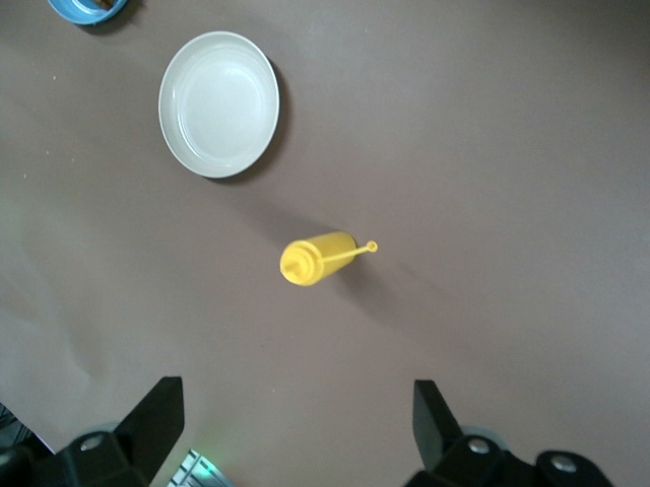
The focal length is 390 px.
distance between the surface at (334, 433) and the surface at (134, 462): 51.9 cm.
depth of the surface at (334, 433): 57.9 cm.
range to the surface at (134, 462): 11.2 cm.
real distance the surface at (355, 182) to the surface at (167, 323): 40.0 cm.
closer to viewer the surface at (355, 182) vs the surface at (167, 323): The surface at (355, 182).
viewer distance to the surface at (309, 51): 52.5 cm.
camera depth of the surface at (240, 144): 56.8 cm.
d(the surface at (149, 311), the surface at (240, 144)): 33.1 cm.
